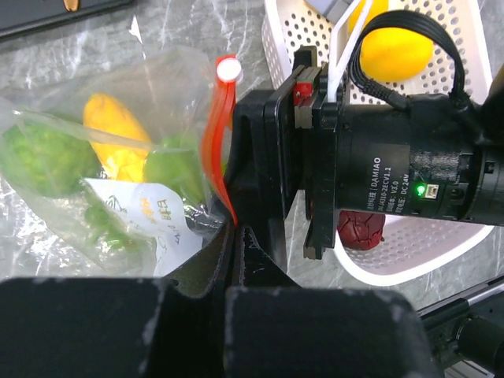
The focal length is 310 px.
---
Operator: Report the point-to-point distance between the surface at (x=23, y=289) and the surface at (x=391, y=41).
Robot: Best guess: 38.8 cm.
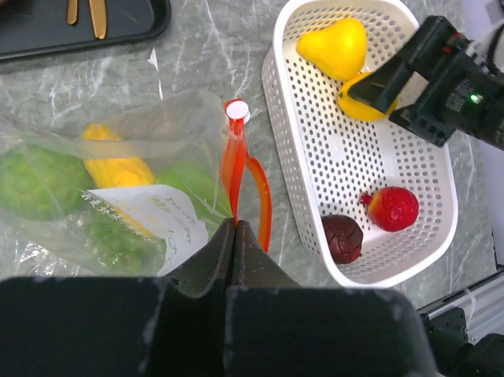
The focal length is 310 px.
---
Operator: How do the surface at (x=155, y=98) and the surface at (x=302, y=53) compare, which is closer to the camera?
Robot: Pretty sure it's the surface at (x=155, y=98).
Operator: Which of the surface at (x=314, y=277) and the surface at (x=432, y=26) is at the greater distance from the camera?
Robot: The surface at (x=314, y=277) is further away.
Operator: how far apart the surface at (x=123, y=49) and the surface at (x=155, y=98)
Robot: That's roughly 6.1 cm.
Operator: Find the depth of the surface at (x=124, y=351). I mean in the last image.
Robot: Looks like 2.9 cm.
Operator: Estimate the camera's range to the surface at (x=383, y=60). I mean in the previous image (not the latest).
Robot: Estimated at 33.7 cm.
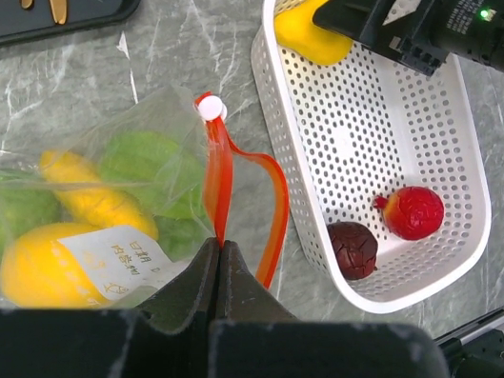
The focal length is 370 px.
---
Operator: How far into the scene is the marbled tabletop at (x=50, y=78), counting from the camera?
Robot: I'd estimate 33.4 cm.
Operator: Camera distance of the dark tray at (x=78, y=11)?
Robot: Approximately 34.7 cm.
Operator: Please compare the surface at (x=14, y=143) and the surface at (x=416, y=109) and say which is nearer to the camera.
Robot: The nearer one is the surface at (x=14, y=143).
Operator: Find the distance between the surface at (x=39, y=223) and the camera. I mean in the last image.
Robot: It's roughly 26.3 cm from the lens.
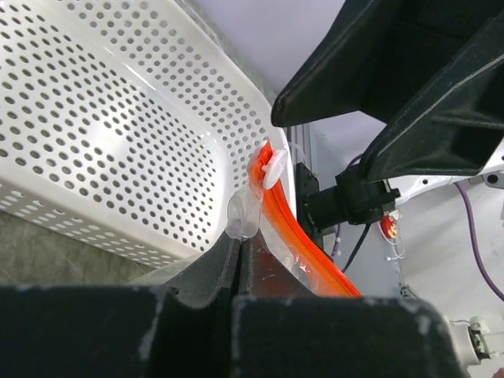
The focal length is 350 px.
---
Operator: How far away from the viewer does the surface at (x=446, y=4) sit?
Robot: Approximately 15.4 cm.
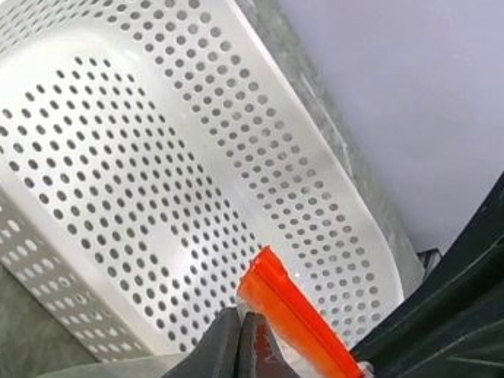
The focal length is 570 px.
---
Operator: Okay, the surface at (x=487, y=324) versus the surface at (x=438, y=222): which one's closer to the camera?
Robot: the surface at (x=487, y=324)
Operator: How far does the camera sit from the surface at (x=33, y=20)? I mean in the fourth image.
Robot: Depth: 29.5 cm.
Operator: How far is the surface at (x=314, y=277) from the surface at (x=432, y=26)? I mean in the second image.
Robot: 32.5 cm
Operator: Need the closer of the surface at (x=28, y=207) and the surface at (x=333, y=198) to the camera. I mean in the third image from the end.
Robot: The surface at (x=28, y=207) is in front.
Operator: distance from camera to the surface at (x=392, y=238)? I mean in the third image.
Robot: It's 48.6 cm away.
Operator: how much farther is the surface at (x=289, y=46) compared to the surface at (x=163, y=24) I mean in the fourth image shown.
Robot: 33.2 cm behind.
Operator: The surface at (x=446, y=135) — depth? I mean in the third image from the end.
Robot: Estimated at 46.2 cm.
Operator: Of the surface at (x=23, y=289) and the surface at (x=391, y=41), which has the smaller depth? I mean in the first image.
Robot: Should be the surface at (x=23, y=289).
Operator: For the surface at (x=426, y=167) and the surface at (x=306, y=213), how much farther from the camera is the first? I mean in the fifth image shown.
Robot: Roughly 27.0 cm farther from the camera.
